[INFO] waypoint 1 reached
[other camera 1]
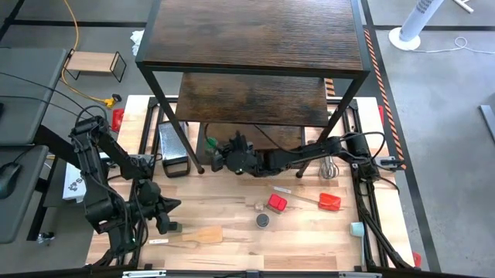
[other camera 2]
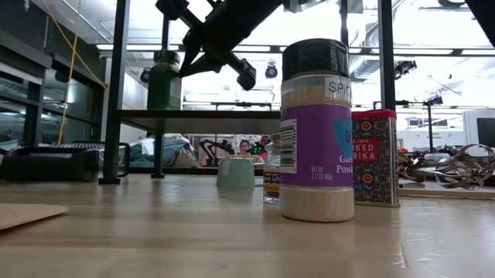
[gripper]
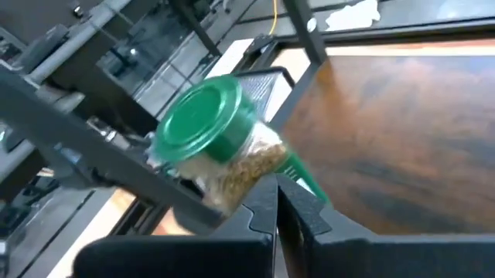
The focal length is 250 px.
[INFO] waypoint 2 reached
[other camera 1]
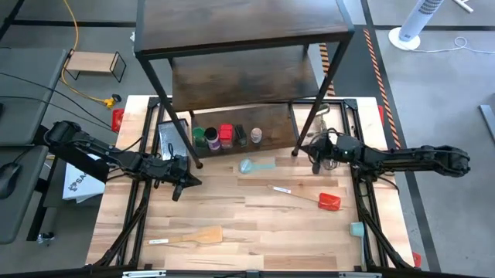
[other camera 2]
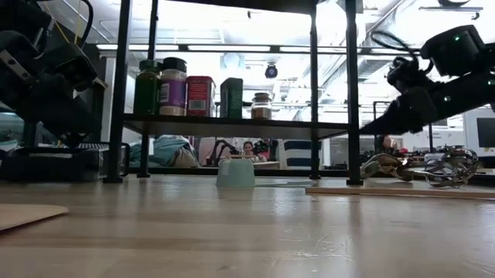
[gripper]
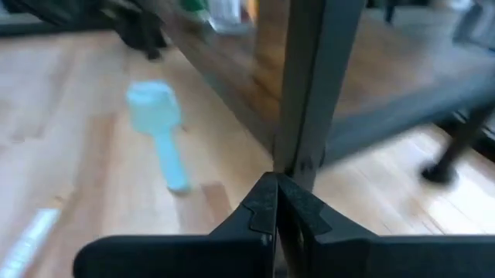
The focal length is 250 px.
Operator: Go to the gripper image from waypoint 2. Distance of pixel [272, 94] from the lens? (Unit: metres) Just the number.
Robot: 0.140
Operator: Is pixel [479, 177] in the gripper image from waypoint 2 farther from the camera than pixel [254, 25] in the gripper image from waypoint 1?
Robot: nope
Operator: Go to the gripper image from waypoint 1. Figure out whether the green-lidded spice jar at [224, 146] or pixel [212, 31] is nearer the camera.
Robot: green-lidded spice jar at [224, 146]
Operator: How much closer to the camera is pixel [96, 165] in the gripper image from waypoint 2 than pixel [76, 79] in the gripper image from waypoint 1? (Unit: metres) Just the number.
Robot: 0.369
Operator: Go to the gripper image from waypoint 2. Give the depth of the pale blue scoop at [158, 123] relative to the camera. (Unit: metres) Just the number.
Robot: 0.286
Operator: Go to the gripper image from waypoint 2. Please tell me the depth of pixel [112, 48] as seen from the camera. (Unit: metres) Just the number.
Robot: 0.537
